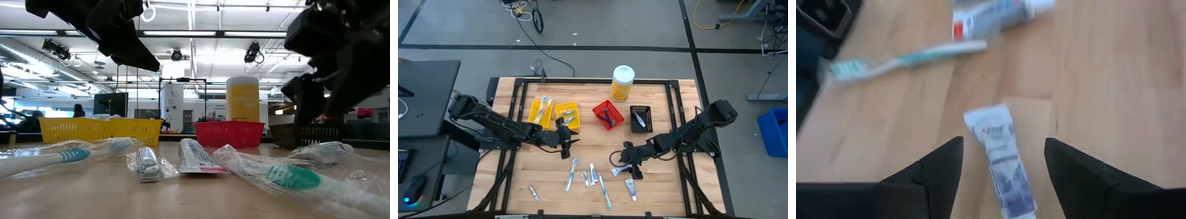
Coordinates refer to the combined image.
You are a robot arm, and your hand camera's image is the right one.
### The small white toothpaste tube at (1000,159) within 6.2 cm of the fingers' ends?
Yep

